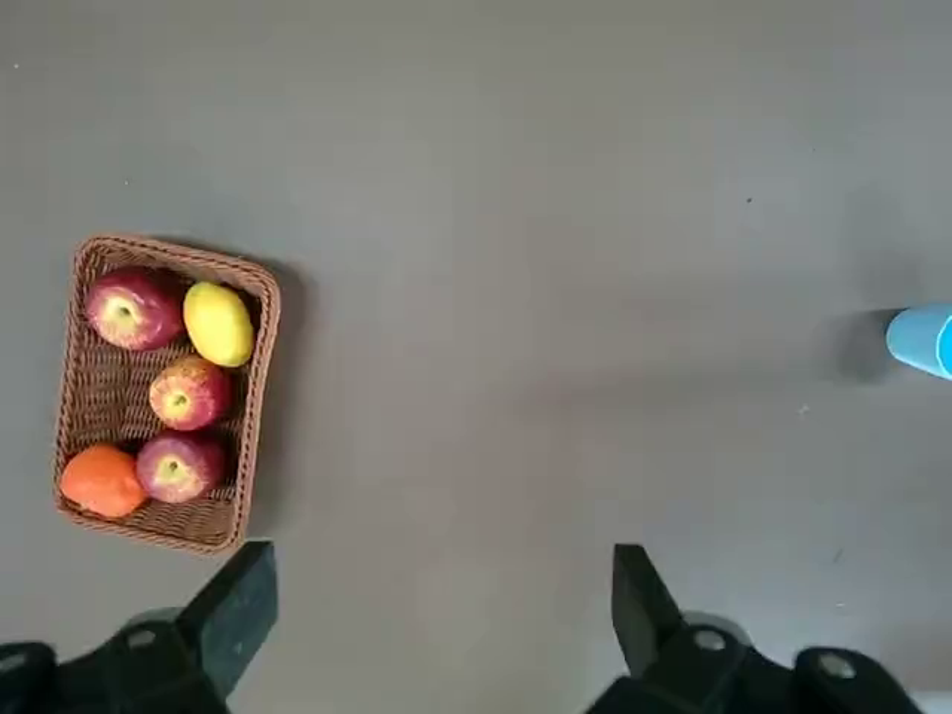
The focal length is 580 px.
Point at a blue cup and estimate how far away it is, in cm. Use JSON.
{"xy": [925, 338], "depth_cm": 52.0}
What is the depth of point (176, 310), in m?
0.547
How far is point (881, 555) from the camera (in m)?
0.630
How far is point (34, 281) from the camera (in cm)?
59.5
